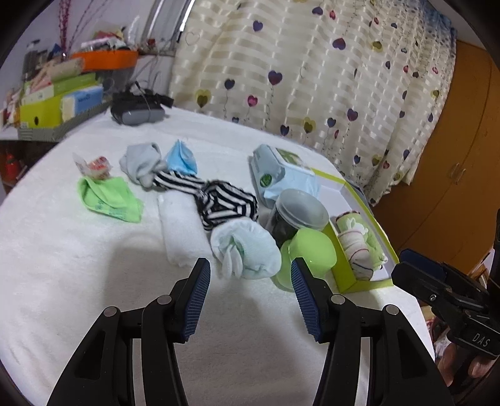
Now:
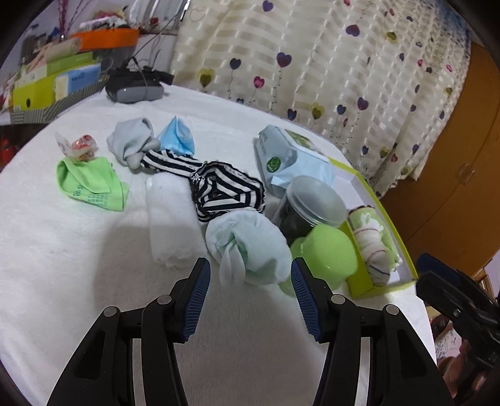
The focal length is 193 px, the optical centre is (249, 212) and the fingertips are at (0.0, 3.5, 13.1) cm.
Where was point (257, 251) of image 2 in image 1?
[252, 250]
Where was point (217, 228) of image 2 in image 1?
[219, 234]
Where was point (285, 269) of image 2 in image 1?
[276, 265]
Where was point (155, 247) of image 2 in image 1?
[169, 250]
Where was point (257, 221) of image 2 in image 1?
[252, 227]
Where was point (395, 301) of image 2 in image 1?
[385, 297]
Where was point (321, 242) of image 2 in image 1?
[304, 243]
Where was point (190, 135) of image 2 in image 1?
[193, 157]
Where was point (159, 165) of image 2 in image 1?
[169, 183]
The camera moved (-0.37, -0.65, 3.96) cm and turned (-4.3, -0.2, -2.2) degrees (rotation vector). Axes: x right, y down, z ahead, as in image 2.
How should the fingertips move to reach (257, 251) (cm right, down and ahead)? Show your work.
Same point in image 1: (252, 250)
Lens distortion: small
Without the rotation = (252, 250) rotated by (4.3, 0.2, 2.2) degrees = (251, 235)
Parallax in y = 235 - 251 = -16 px
Pixels from centre = 235 - 212 = 23 px
Depth = (focal length * move down - pixels from centre * move ahead) / parallax = (193 * (-0.65) - 23 * 3.96) / (-16) = (-125.45 - 91.08) / (-16) = -216.53 / (-16) = 13.5 cm
Right of the camera = (x - centre x) * depth / focal length = (257 - 249) * 13.5 / 193 = 0.6 cm
Down from the camera = (y - centre y) * depth / focal length = (251 - 212) * 13.5 / 193 = 2.7 cm
Offset = (right, down, depth) - fingertips = (0.6, 2.7, 13.5) - (0.0, 3.5, 13.1) = (0.6, -0.8, 0.4) cm
Is that point where the fingertips would close? maybe
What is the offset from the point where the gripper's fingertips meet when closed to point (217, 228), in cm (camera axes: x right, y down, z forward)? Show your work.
Same point in image 1: (219, 234)
Lens distortion: too large to triangulate
Depth by eye ≈ 14.9 cm
Right of the camera = (x - centre x) * depth / focal length = (217 - 249) * 14.9 / 193 = -2.5 cm
Down from the camera = (y - centre y) * depth / focal length = (228 - 212) * 14.9 / 193 = 1.2 cm
Offset = (right, down, depth) - fingertips = (-2.5, 1.2, 14.9) - (0.0, 3.5, 13.1) = (-2.5, -2.3, 1.8) cm
Is that point where the fingertips would close? no
